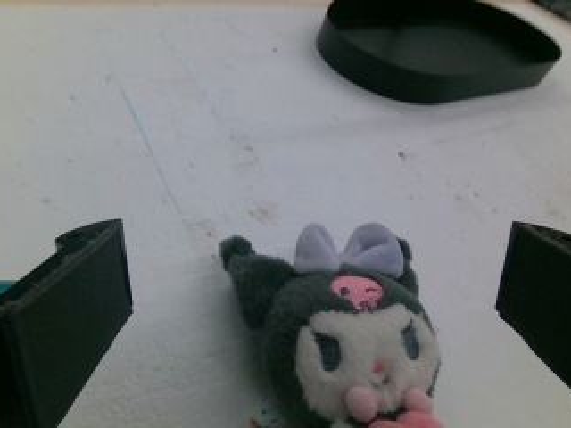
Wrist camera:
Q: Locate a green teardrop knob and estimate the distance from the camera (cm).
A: No green teardrop knob in view
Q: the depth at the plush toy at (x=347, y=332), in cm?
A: 12.9
